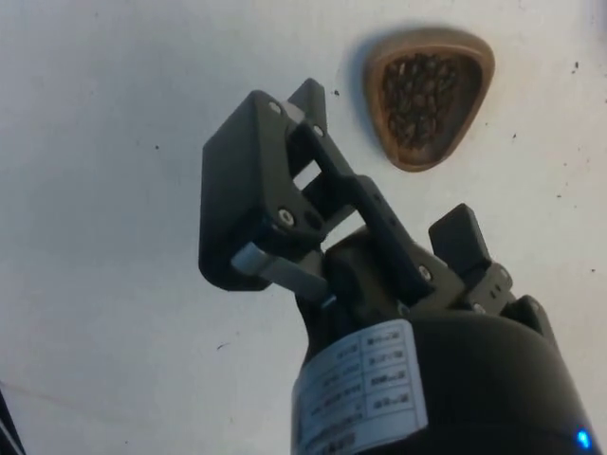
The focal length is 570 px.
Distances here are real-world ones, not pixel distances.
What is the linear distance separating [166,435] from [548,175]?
1.597 ft

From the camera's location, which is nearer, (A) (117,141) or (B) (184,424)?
(A) (117,141)

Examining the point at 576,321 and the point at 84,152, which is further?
the point at 576,321

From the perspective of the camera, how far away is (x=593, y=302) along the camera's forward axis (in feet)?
1.63

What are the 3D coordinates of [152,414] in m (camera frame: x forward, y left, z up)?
(0.623, 0.165, -0.190)

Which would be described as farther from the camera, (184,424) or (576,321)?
(184,424)

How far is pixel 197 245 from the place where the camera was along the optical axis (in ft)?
1.50

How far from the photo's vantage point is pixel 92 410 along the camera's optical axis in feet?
2.04

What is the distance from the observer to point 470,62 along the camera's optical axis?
33.1 centimetres

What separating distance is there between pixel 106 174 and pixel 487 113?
0.27m

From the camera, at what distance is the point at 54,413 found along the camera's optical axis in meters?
0.62

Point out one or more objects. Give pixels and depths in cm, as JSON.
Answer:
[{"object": "dark coffee beans", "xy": [424, 98], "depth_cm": 35.8}]

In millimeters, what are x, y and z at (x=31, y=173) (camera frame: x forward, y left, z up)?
(414, 195, 46)

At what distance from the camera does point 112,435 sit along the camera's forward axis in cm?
65.3

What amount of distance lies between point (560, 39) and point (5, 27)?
1.077ft

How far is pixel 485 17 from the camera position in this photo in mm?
336

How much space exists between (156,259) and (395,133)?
0.22 metres

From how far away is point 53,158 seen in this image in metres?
0.41
